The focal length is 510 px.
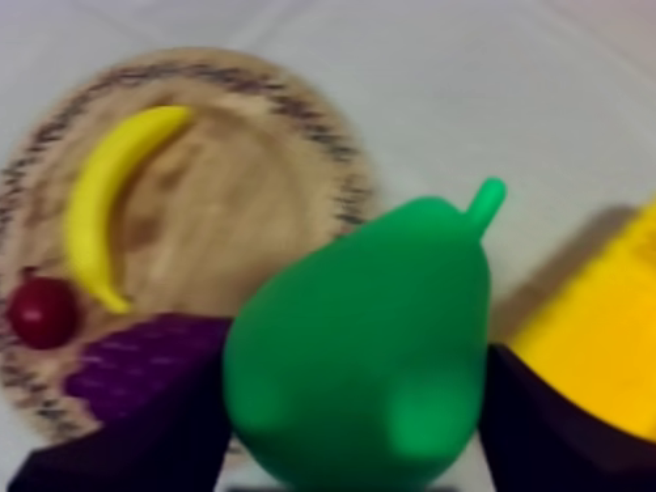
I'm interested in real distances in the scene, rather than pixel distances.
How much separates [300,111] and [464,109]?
4.80 inches

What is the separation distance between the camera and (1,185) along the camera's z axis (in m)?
0.34

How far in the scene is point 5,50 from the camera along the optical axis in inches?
14.86

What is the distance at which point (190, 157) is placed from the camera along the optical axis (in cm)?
34.8

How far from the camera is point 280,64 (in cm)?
36.8

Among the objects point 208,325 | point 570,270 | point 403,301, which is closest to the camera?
point 403,301

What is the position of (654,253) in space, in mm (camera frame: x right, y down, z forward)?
(234, 5, 313)

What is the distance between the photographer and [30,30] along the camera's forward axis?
0.38 meters

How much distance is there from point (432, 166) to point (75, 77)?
0.30m

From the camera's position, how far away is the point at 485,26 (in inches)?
15.06

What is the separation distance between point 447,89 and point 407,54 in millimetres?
43

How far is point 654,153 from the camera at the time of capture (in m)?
0.36

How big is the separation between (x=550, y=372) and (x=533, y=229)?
101 millimetres

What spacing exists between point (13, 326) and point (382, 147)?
0.28 metres

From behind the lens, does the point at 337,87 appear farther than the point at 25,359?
Yes

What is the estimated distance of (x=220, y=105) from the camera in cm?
35.3

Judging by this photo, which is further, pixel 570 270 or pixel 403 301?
pixel 570 270

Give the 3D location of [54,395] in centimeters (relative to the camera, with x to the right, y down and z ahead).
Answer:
(-18.8, 10.0, 29.9)

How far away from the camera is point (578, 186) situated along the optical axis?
1.143 ft

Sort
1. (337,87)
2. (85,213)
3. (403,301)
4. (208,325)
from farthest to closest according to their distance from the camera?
(337,87) > (85,213) > (208,325) > (403,301)

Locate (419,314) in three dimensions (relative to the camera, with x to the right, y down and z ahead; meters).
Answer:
(0.020, 0.015, 0.108)

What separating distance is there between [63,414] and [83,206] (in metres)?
0.14

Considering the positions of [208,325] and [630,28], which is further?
[630,28]
